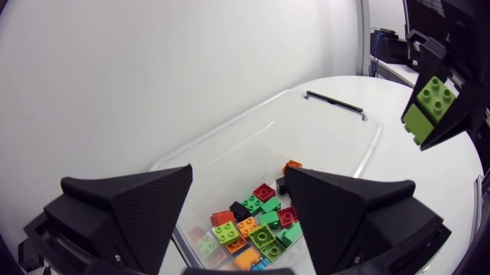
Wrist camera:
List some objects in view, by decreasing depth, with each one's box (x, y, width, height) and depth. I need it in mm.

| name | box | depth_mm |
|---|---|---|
| red toy brick | [253, 183, 23, 19] | 317 |
| green toy brick | [242, 195, 21, 20] | 293 |
| clear plastic bin | [152, 90, 230, 183] | 287 |
| green toy brick | [261, 197, 20, 17] | 276 |
| red toy brick | [277, 206, 21, 21] | 258 |
| orange toy brick | [237, 217, 20, 21] | 257 |
| orange toy brick | [210, 210, 25, 16] | 253 |
| green toy brick | [259, 211, 20, 18] | 253 |
| green toy brick | [249, 225, 27, 24] | 232 |
| green toy brick | [213, 222, 27, 23] | 231 |
| orange toy brick | [227, 235, 20, 19] | 228 |
| green toy brick | [260, 241, 26, 21] | 214 |
| green toy brick | [282, 222, 20, 25] | 195 |
| orange toy brick | [234, 247, 26, 23] | 192 |

